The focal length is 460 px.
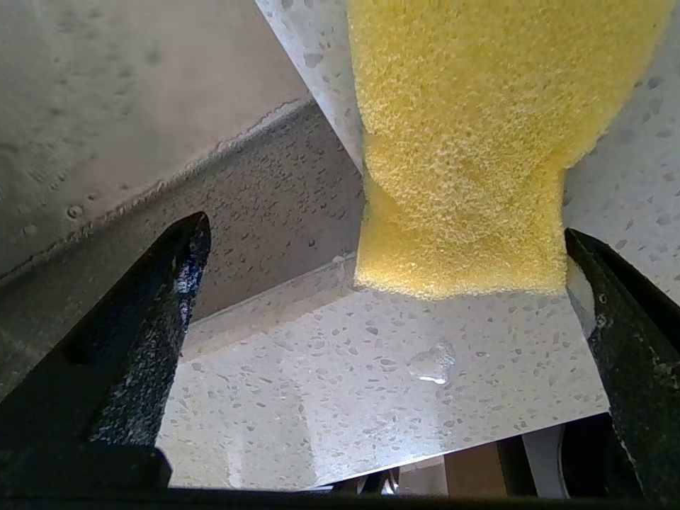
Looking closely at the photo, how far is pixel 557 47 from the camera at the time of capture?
9.3 centimetres

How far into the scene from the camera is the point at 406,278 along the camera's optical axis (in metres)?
0.12

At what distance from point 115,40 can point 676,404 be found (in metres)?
0.35

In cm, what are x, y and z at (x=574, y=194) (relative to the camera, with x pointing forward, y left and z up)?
(12.7, -6.6, 1.7)

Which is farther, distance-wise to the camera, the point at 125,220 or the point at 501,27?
the point at 125,220

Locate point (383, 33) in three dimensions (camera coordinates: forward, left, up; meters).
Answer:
(0.093, -0.009, 0.045)

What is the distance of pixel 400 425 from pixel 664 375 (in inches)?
5.08

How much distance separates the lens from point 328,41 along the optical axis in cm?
10.6

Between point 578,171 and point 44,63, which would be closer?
point 578,171

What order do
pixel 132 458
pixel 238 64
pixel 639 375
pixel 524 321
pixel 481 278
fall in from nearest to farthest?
pixel 132 458, pixel 639 375, pixel 481 278, pixel 524 321, pixel 238 64

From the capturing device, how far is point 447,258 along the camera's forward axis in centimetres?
11.9

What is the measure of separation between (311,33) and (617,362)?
9.7cm

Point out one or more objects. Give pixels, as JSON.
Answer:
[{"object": "sponge", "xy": [477, 141]}]

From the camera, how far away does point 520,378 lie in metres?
0.17

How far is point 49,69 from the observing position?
1.052 feet

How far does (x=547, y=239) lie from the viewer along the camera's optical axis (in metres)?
0.11

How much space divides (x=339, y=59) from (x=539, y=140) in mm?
50

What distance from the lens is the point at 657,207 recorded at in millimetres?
128
